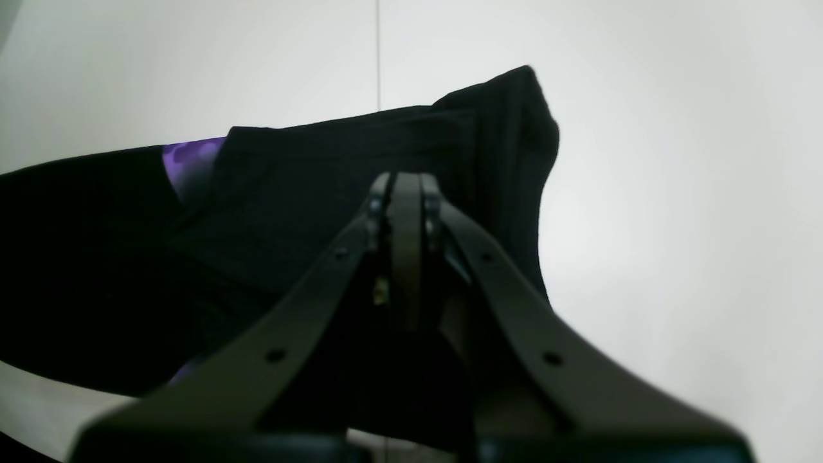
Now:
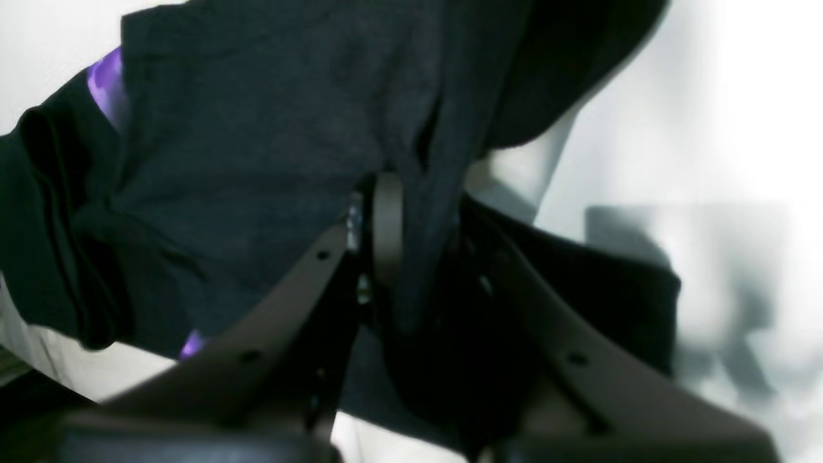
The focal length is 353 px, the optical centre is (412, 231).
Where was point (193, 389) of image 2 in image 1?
on the gripper
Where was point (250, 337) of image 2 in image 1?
on the gripper
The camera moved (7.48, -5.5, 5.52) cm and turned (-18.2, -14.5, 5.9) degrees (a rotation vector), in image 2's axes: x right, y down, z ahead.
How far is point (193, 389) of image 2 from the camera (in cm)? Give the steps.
Same point in image 1: it moves with the camera, so can't triangulate
Estimated depth: about 5.0 cm
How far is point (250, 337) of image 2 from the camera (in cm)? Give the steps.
Same point in image 1: it moves with the camera, so can't triangulate
Estimated depth: about 6.1 cm
